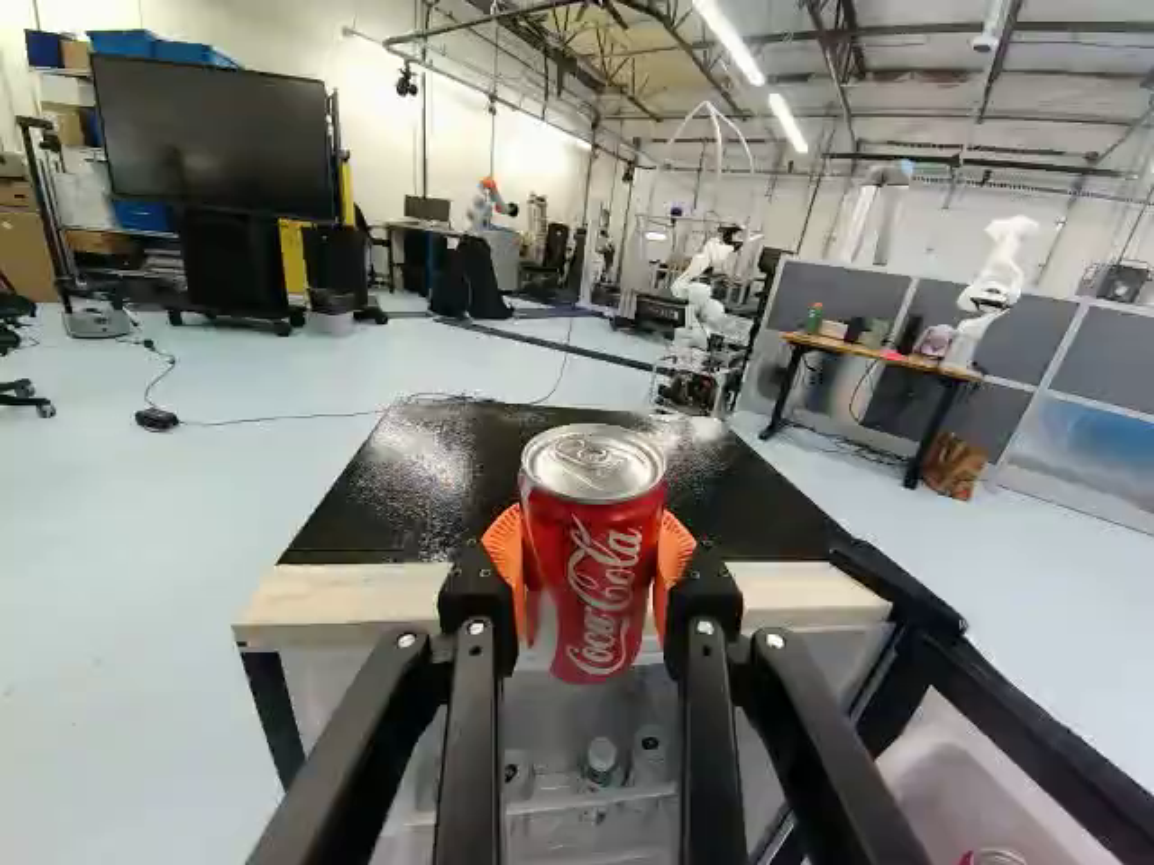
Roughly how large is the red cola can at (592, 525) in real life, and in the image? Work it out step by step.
Actual span ≈ 11.1 cm
Edges: (592, 424), (592, 682)
Span in pixels = 682 − 424 = 258 px
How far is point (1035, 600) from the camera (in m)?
1.750
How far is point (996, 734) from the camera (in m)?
0.260
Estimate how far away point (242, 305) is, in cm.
347.3
